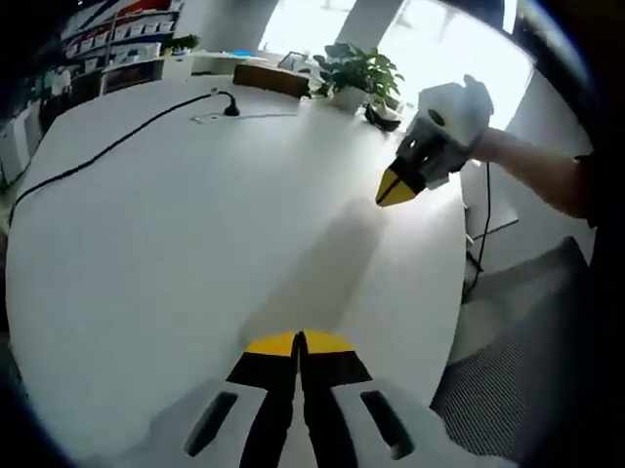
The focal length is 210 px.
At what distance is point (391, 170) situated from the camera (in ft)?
0.77

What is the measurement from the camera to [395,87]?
706 mm

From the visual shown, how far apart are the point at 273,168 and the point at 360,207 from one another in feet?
0.48

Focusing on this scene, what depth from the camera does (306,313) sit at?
17.7cm

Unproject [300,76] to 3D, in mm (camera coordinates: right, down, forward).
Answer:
(-23, -628, 629)

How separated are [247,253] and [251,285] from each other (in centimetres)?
3.3

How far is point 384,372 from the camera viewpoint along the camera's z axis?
0.16 m

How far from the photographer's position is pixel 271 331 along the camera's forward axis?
156 mm

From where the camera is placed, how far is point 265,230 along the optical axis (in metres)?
0.22

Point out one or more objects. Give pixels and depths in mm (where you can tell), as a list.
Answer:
- black cable (117, 142)
- white table (166, 244): 169 mm

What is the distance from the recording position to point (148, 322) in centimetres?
12.2

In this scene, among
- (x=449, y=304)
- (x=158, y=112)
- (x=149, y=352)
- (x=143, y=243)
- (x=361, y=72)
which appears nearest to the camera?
(x=149, y=352)

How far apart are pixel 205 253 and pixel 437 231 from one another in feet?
1.37

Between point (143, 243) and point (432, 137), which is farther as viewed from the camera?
point (432, 137)

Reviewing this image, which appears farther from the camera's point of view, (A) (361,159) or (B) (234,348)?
(A) (361,159)

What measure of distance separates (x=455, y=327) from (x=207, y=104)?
692 mm

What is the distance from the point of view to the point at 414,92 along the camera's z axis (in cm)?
168.4

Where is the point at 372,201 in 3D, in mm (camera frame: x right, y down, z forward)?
(113, -61, 338)
